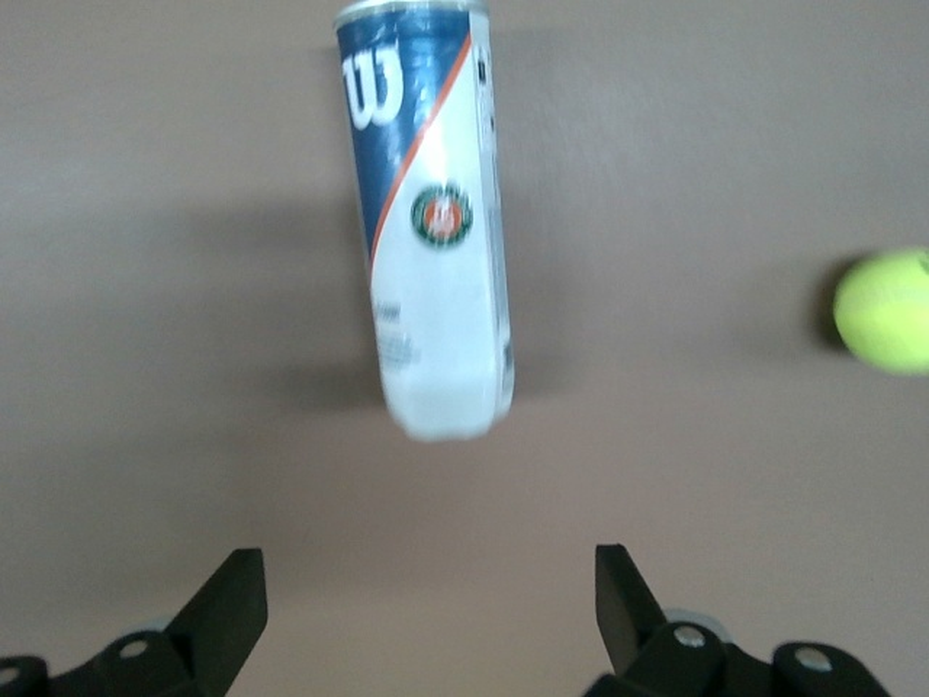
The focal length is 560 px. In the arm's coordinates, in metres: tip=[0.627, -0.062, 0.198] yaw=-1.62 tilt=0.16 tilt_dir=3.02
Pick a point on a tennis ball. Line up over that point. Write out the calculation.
Tennis ball: pixel (881, 296)
Going straight down, the gripper lands at: (447, 396)
Error right in the image ≈ 0.238 m
Error up in the image ≈ 0.046 m
Image right, in the arm's axes = (cos(yaw), sin(yaw)) = (cos(-1.62), sin(-1.62)) = (-0.049, -0.999)
Image up, in the arm's axes = (-sin(yaw), cos(yaw)) = (0.999, -0.049)
Move = error right × image right + error up × image up = 0.238 × (-0.049, -0.999) + 0.046 × (0.999, -0.049) = (0.034, -0.240) m
New position = tip + move = (0.627, -0.062) + (0.034, -0.240) = (0.661, -0.302) m
Distance to move = √(0.034² + (-0.240)²) = 0.242 m
Lined up before the move (within 0.02 m)? 0.242 ≥ 0.02, so no
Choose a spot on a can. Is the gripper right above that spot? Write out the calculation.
Can: pixel (417, 76)
Going straight down, the gripper lands at: (447, 396)
Error right in the image ≈ -0.012 m
Error up in the image ≈ 0.154 m
Image right, in the arm's axes = (cos(yaw), sin(yaw)) = (cos(-1.62), sin(-1.62)) = (-0.049, -0.999)
Image up, in the arm's axes = (-sin(yaw), cos(yaw)) = (0.999, -0.049)
Move = error right × image right + error up × image up = -0.012 × (-0.049, -0.999) + 0.154 × (0.999, -0.049) = (0.154, 0.004) m
New position = tip + move = (0.627, -0.062) + (0.154, 0.004) = (0.781, -0.058) m
Distance to move = √(0.154² + 0.004²) = 0.154 m
Lined up (within 0.02 m)? 0.154 ≥ 0.02, so no
